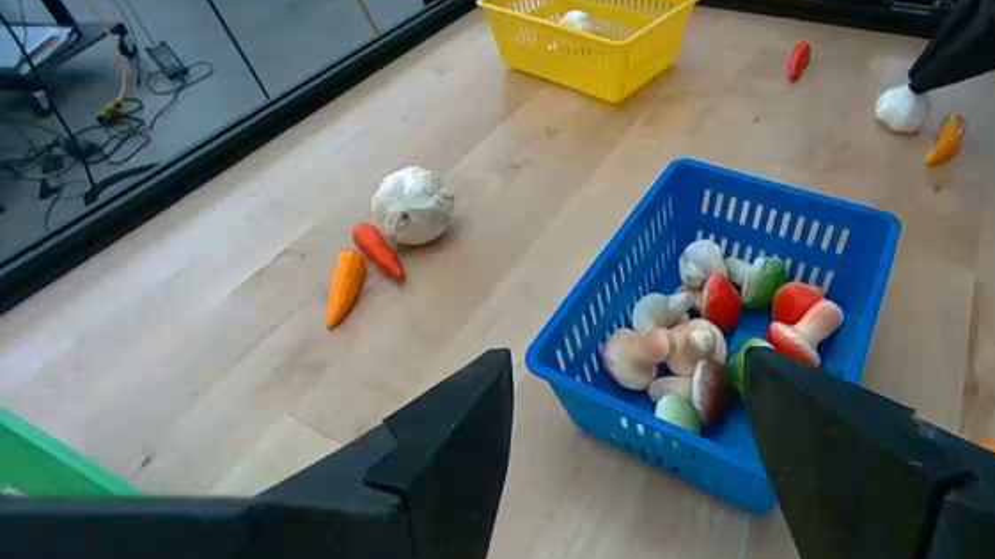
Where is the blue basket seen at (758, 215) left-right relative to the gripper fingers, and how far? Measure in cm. 8.5 right
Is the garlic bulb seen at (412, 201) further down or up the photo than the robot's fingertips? up
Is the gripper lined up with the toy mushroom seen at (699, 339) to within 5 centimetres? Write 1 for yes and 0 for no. 0
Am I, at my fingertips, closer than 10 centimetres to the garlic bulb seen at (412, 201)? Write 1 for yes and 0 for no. 0
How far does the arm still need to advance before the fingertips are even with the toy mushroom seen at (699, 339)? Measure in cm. 13.6
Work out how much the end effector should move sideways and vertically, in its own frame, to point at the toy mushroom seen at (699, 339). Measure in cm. 4.6 right, 5.7 down
